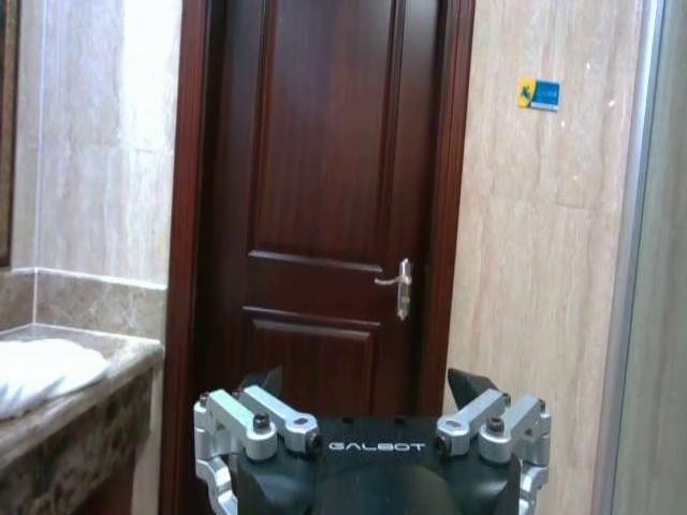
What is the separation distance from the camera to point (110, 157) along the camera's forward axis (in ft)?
3.23

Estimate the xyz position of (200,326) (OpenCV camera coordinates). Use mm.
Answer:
(-440, 152, 1043)

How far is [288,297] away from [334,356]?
202mm

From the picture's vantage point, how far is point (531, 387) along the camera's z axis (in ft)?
3.33

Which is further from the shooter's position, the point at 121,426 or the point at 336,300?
the point at 336,300

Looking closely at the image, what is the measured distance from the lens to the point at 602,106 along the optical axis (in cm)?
103.4

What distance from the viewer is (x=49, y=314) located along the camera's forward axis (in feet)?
3.15

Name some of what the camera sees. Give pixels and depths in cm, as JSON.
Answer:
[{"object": "towel", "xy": [43, 371], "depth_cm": 62.2}, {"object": "door handle", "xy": [399, 288], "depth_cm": 109.6}]

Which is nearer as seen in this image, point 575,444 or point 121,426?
point 121,426

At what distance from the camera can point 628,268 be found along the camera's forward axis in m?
1.02

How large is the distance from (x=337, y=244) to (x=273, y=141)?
0.31 meters

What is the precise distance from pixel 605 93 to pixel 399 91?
1.985 feet

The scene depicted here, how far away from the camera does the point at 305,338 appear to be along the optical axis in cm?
110.7

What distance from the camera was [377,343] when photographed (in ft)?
3.65

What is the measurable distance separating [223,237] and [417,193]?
24.16 inches

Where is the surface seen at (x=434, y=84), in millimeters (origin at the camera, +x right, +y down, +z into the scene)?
(268, -406, 1087)

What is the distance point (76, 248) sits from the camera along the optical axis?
3.222ft
